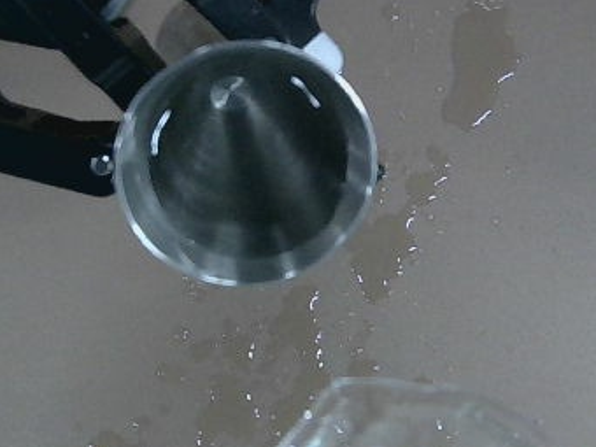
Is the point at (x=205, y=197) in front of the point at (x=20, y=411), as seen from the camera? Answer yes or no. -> yes
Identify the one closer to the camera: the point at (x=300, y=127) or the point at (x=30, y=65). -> Closer: the point at (x=300, y=127)
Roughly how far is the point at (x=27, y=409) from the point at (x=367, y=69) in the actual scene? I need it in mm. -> The distance is about 225 mm.
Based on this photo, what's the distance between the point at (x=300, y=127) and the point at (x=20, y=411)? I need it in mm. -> Roughly 282 mm.
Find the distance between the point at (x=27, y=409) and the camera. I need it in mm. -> Roughly 390 mm from the viewpoint.
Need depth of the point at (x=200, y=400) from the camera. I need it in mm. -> Around 391 mm.
